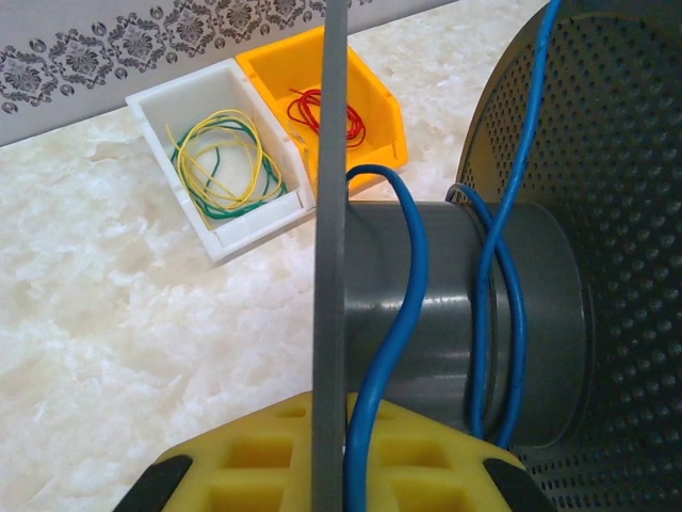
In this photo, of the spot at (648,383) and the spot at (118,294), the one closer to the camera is the spot at (648,383).
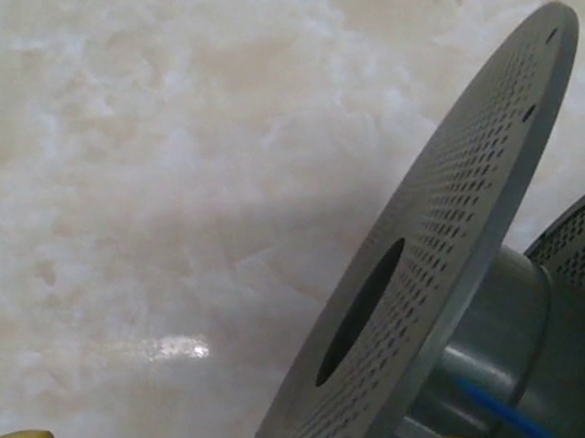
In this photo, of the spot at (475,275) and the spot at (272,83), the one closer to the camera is the spot at (475,275).
